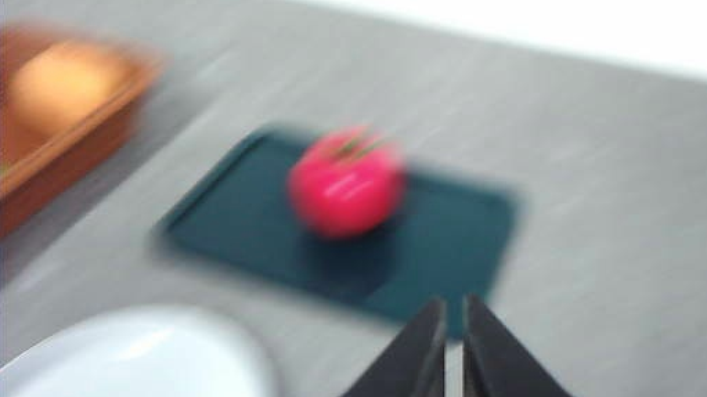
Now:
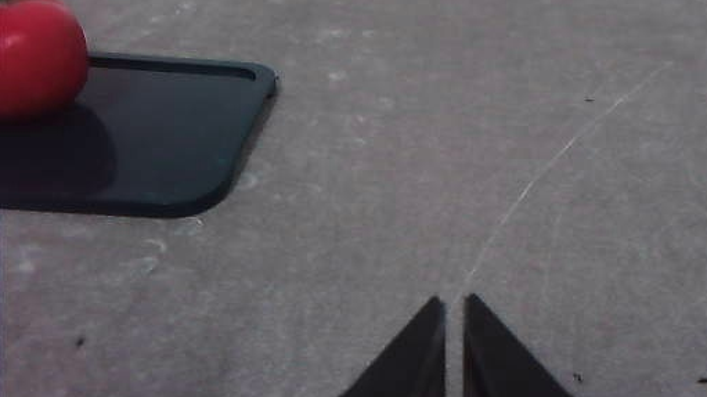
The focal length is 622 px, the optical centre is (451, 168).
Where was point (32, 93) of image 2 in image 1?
[365, 229]
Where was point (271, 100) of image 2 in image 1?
[519, 232]
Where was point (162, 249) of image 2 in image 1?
hidden
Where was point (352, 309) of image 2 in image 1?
out of view
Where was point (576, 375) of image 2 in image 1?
out of view
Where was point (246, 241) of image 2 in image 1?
hidden
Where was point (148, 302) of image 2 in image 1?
out of view
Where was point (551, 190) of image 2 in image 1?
out of view
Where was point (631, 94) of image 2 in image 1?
out of view
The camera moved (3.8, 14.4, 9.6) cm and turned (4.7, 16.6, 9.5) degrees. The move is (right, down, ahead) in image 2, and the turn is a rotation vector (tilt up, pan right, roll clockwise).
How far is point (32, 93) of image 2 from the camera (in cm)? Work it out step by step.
In image 1: (365, 229)
Lens distortion: small
Without the rotation = (365, 229) rotated by (-4.7, -16.6, -9.5) degrees = (184, 319)
Parallax in y = 319 - 93 = 226 px
Pixels from centre = 319 - 168 = 151 px
Depth = (focal length * move down - pixels from centre * move ahead) / parallax = (622 * 14.4 - 151 * 9.6) / 226 = (8956.8 - 1449.6) / 226 = 7507.2 / 226 = 33.2 cm
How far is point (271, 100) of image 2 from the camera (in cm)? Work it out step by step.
In image 1: (519, 232)
Lens distortion: small
Without the rotation = (519, 232) rotated by (-4.7, -16.6, -9.5) degrees = (352, 288)
Parallax in y = 288 - 100 = 188 px
Pixels from centre = 288 - 168 = 120 px
Depth = (focal length * move down - pixels from centre * move ahead) / parallax = (622 * 14.4 - 120 * 9.6) / 188 = (8956.8 - 1152) / 188 = 7804.8 / 188 = 41.5 cm
